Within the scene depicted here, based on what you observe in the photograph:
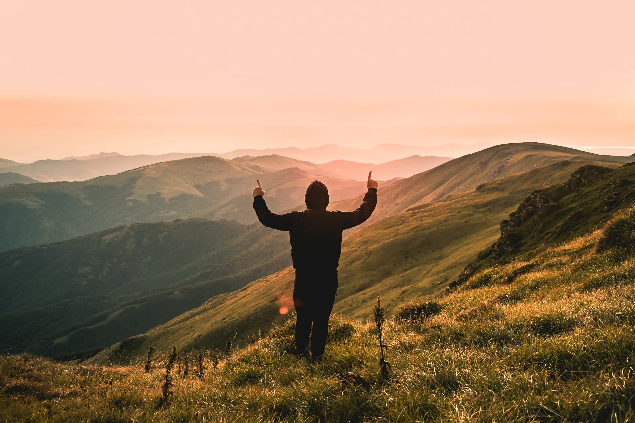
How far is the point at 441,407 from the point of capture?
355cm

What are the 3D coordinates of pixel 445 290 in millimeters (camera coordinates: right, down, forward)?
(9589, 5927, 24609)

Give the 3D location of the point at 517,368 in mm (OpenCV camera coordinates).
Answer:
(2469, 1942, 4062)

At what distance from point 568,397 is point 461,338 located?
2412mm

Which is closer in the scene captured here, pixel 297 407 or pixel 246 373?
pixel 297 407

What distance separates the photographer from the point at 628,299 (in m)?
5.72

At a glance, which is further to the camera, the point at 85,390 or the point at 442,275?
the point at 442,275

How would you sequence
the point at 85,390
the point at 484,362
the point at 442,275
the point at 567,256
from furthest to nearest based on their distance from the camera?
the point at 442,275, the point at 567,256, the point at 85,390, the point at 484,362

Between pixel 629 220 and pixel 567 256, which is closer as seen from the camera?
pixel 629 220

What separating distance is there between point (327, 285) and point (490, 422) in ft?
13.3

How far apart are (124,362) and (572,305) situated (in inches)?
740

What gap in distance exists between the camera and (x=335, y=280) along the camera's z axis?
7086 mm

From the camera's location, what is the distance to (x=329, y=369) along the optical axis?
571cm

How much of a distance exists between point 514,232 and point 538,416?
3390cm

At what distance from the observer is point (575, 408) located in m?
3.11

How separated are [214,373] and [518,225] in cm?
4067

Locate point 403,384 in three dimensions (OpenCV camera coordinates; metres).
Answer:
(1.10, 2.22, 4.21)

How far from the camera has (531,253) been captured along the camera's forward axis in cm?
2212

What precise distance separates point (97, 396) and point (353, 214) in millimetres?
5999

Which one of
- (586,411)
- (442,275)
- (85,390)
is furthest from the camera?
(442,275)

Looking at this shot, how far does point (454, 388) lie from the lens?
3.92 m

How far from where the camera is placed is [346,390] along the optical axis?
175 inches

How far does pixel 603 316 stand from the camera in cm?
504
